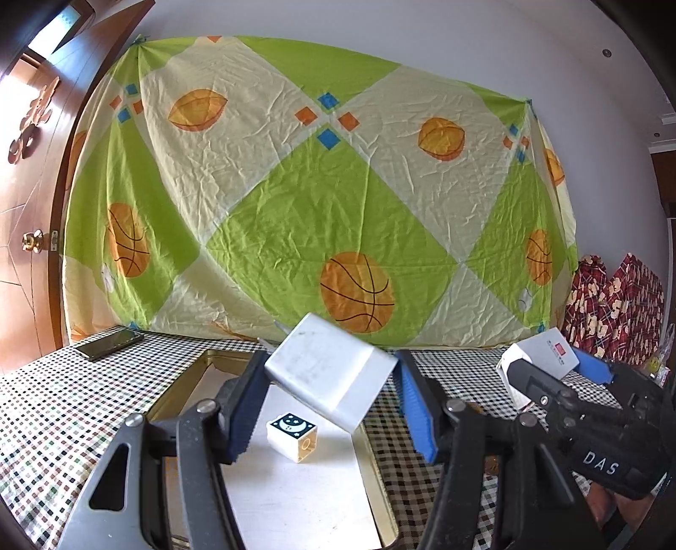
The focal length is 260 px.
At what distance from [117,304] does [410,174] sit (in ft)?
2.341

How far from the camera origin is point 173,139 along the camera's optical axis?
414mm

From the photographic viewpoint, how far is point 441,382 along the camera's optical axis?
403 mm

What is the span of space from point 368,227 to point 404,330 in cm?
22.5

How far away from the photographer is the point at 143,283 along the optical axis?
1.416ft

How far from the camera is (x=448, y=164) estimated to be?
521mm

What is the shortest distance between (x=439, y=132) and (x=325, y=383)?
2.026 ft

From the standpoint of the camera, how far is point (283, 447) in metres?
0.198

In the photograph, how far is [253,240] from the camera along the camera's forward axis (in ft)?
1.522

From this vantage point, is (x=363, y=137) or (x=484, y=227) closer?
(x=363, y=137)

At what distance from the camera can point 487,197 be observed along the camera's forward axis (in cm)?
54.1

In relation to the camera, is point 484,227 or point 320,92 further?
point 484,227

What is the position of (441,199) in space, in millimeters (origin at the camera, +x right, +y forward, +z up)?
(227, 521, 167)

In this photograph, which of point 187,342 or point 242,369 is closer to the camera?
point 242,369

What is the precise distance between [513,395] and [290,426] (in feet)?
0.625

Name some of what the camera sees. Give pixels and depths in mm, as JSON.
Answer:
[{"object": "shallow gold-rimmed metal tray", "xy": [178, 392], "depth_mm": 225}]

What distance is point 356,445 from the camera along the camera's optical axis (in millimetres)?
209

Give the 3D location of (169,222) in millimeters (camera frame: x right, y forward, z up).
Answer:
(-345, 446, 113)
